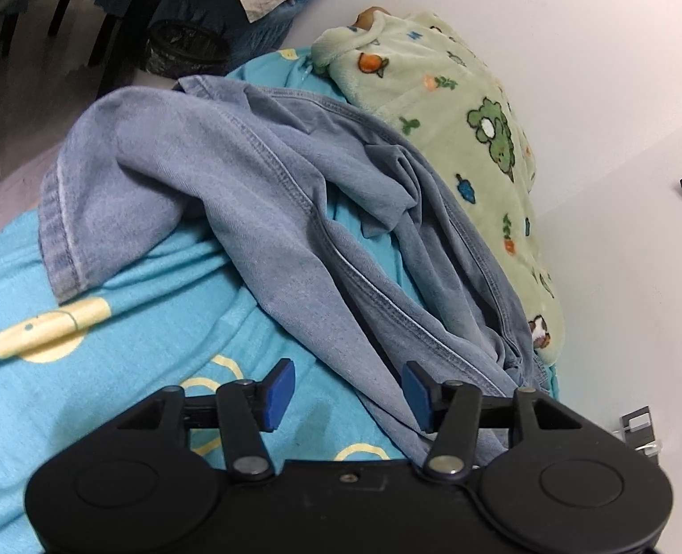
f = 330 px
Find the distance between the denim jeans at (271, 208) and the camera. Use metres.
0.237 m

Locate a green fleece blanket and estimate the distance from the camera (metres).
(466, 119), 0.577 m

